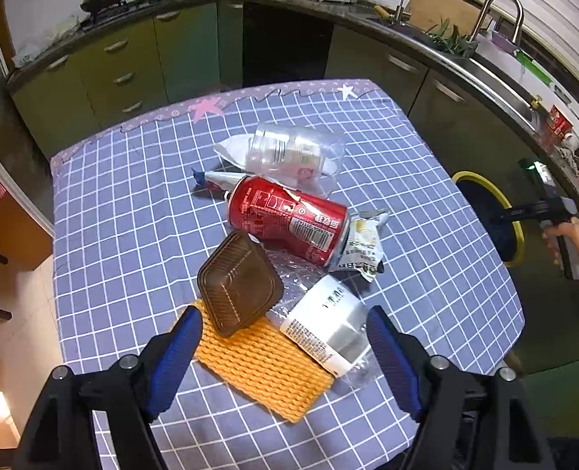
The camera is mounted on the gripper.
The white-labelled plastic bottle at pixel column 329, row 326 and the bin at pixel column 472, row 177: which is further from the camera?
Of the white-labelled plastic bottle at pixel column 329, row 326 and the bin at pixel column 472, row 177, the camera is farther from the bin.
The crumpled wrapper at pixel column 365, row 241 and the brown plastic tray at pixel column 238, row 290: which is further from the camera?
Of the crumpled wrapper at pixel column 365, row 241 and the brown plastic tray at pixel column 238, row 290, the camera is farther from the crumpled wrapper.
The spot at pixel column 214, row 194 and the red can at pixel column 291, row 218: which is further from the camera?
Of the spot at pixel column 214, row 194 and the red can at pixel column 291, row 218, the camera is farther from the spot at pixel column 214, row 194.
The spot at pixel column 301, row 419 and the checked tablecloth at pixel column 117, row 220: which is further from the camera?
Of the spot at pixel column 301, row 419 and the checked tablecloth at pixel column 117, row 220, the camera is farther from the checked tablecloth at pixel column 117, row 220.
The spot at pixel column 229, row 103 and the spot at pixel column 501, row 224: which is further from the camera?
Of the spot at pixel column 229, row 103 and the spot at pixel column 501, row 224, the camera is farther from the spot at pixel column 501, row 224.
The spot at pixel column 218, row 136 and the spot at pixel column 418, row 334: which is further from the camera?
Of the spot at pixel column 218, row 136 and the spot at pixel column 418, row 334, the camera is farther from the spot at pixel column 218, row 136.
